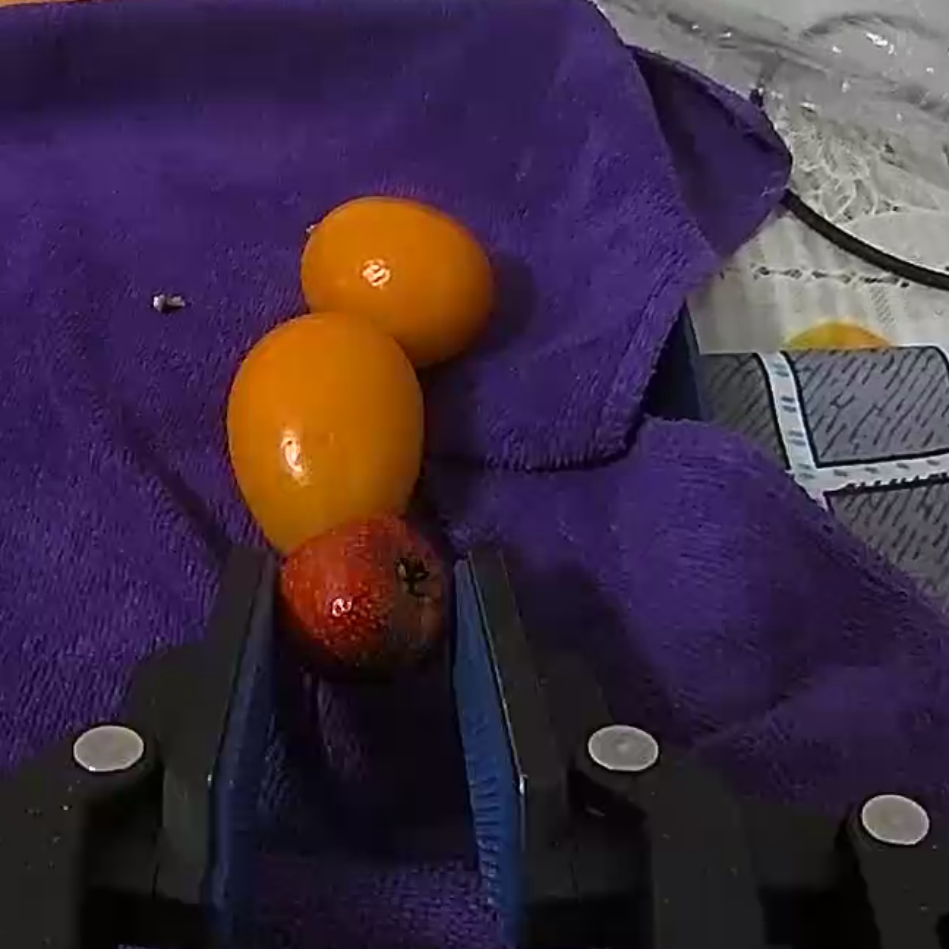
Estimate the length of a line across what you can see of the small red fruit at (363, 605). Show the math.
Actual size ≈ 2.0 cm
Endpoints: (363, 519), (363, 675)
Apparent size = 675 − 519 = 156 px
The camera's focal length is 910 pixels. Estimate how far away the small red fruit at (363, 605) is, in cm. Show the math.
Depth = focal length × actual size / apparent size = 910 × 2.0 / 156 = 11.7 cm
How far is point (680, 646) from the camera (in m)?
0.104
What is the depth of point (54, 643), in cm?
13.4
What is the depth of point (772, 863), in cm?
6.3
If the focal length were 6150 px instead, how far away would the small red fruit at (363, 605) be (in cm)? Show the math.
Depth = focal length × actual size / apparent size = 6150 × 2.0 / 156 = 78.8 cm
